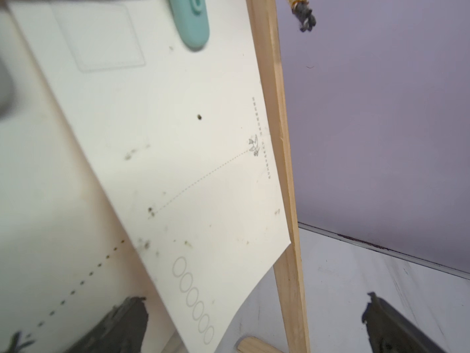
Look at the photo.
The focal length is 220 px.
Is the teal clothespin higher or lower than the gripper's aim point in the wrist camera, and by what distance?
11 centimeters up
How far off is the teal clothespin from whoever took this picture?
approximately 9 centimeters
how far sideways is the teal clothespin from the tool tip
3 centimeters left
